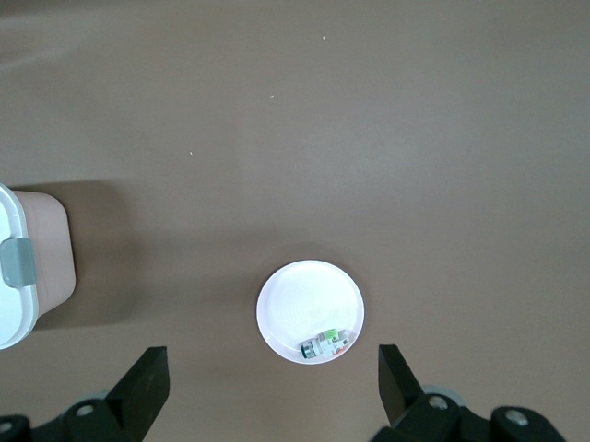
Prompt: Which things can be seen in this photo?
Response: There is a round white dish, a small item with green and white markings, part of a lidded container, and two black gripper fingers.

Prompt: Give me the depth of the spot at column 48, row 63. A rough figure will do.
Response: Roughly 60 cm from the viewpoint.

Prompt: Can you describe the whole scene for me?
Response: The camera looks down at a plain grey-brown surface with a round white dish near the lower middle and a small colourful item resting in it. A pale container with a light lid and a grey-blue clip is partly visible at the left edge. Two black gripper fingers reach in from the bottom.

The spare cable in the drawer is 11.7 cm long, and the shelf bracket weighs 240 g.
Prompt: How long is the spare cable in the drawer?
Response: The spare cable in the drawer is 11.7 cm long.

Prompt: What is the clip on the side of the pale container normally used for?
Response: Holding the lid shut

